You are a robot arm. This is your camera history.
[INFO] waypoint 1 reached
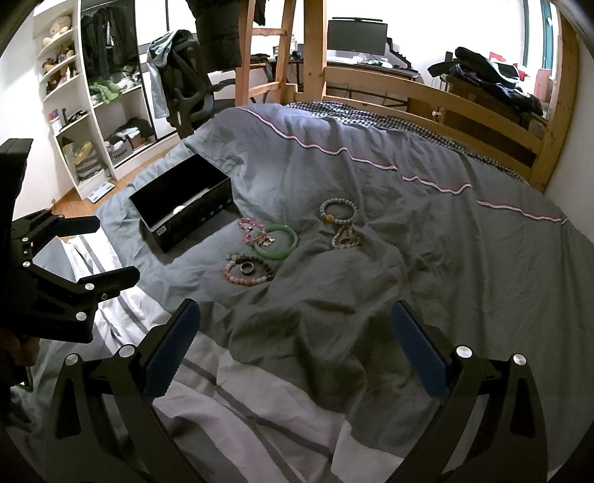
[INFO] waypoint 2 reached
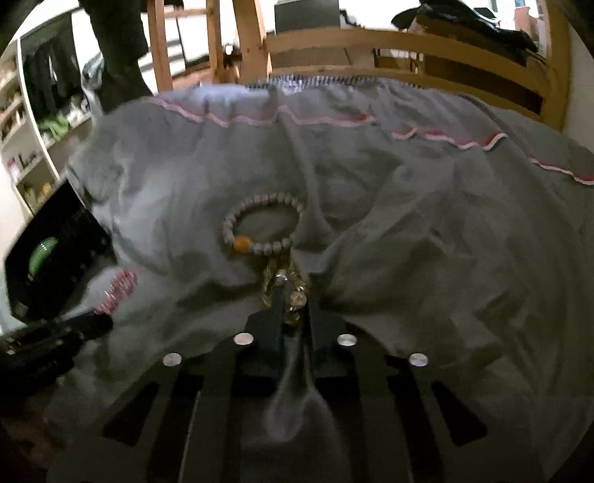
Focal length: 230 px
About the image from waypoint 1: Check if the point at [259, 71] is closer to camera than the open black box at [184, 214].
Nope.
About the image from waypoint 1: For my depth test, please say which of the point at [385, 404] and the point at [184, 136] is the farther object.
point at [184, 136]
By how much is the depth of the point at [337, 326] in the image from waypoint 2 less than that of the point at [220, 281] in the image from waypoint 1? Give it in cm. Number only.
24.2
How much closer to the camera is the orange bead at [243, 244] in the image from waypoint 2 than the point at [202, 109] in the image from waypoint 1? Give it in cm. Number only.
113.8
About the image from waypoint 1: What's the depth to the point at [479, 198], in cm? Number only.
39.4
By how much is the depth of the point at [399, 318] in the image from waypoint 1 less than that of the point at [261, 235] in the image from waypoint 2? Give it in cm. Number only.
7.7
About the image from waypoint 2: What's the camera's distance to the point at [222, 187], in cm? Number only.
21.8
